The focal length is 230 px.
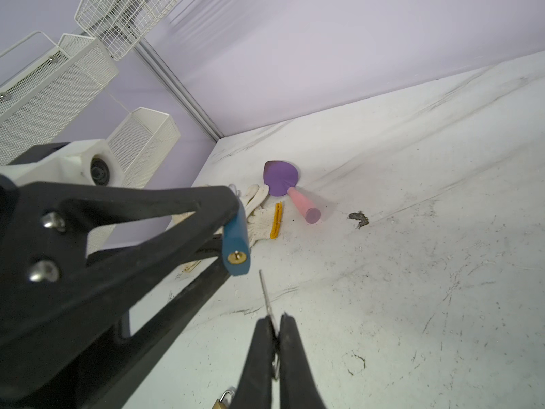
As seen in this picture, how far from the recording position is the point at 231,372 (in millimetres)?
318

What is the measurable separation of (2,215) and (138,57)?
0.720 meters

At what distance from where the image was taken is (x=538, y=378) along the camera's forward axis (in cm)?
18.1

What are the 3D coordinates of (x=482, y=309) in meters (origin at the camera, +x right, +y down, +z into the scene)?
(0.198, 0.092, 0.217)

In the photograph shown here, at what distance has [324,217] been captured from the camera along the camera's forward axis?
1.220 feet

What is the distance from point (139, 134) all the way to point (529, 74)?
76.4 cm

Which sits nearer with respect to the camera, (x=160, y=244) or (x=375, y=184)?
(x=160, y=244)

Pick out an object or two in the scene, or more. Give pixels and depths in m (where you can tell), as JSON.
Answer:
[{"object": "blue padlock", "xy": [235, 230], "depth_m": 0.097}, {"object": "small silver key", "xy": [265, 292]}]

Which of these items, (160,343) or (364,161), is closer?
(160,343)

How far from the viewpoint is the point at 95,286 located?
6.3 cm

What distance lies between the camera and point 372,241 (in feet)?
1.011

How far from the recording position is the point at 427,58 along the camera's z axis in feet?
1.313

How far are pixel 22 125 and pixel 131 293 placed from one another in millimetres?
486

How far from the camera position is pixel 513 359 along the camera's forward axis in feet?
0.632

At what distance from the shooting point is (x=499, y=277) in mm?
223

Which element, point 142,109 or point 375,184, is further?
point 142,109

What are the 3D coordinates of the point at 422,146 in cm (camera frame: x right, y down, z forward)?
(22.8, -8.3, 34.4)

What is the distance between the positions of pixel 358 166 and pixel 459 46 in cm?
24.5
